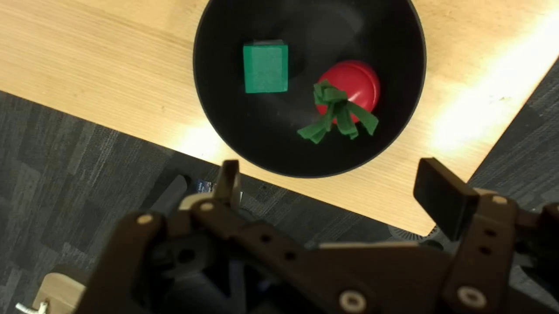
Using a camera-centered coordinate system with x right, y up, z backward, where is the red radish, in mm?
(56, 64, -251)
